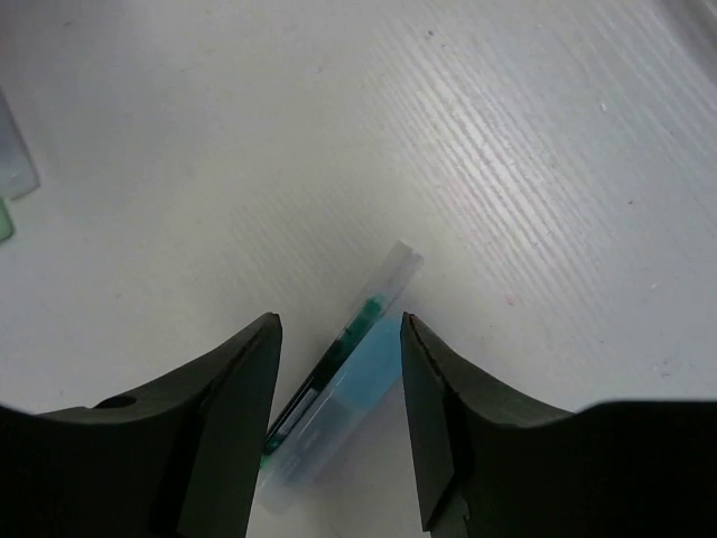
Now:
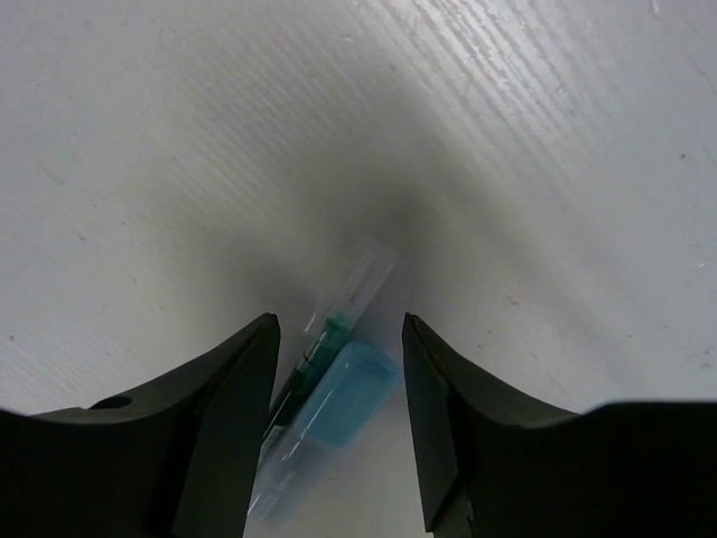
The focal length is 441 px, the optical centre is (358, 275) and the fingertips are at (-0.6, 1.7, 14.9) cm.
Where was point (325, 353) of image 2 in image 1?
[363, 324]
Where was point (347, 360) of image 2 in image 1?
[379, 332]
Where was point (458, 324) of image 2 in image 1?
[467, 319]
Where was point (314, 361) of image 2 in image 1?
[352, 332]
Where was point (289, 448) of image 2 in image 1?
[319, 406]
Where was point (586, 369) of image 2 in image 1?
[568, 367]
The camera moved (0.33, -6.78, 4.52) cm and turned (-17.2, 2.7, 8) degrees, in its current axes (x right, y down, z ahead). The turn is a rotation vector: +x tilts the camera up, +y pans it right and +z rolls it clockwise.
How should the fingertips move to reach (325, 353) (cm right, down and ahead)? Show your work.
In image 1: (363, 324)
Lens distortion: small
With the camera's turn undone = (363, 324) rotated by (17.2, -2.7, -8) degrees = (340, 191)
Shift in y = 191 - 353 = -162 px
Pixels from centre = 191 - 275 = -84 px
Depth = (focal length * move down - pixels from centre * move ahead) / shift = (441 * (-6.78) - (-84) * 4.52) / (-162) = (-2989.98 - (-379.68)) / (-162) = -2610.3 / (-162) = 16.1 cm
Right of the camera = (x - centre x) * depth / focal length = (325 - 358) * 16.1 / 441 = -1.2 cm
Down from the camera = (y - centre y) * depth / focal length = (353 - 275) * 16.1 / 441 = 2.8 cm
Offset = (right, down, depth) - fingertips = (-1.2, 2.8, 16.1) - (-0.6, 1.7, 14.9) = (-0.6, 1.1, 1.2) cm
Would closing now pinch that exact spot? maybe
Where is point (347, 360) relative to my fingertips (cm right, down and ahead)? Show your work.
In image 1: (379, 332)
Lens distortion: small
With the camera's turn undone = (379, 332) rotated by (17.2, -2.7, -8) degrees = (357, 197)
Shift in y = 197 - 360 = -163 px
Pixels from centre = 197 - 275 = -78 px
Depth = (focal length * move down - pixels from centre * move ahead) / shift = (441 * (-6.78) - (-78) * 4.52) / (-163) = (-2989.98 - (-352.56)) / (-163) = -2637.42 / (-163) = 16.2 cm
Right of the camera = (x - centre x) * depth / focal length = (347 - 358) * 16.2 / 441 = -0.4 cm
Down from the camera = (y - centre y) * depth / focal length = (360 - 275) * 16.2 / 441 = 3.1 cm
Offset = (right, down, depth) - fingertips = (-0.4, 3.1, 16.2) - (-0.6, 1.7, 14.9) = (0.2, 1.4, 1.3) cm
Would closing now pinch that exact spot? no
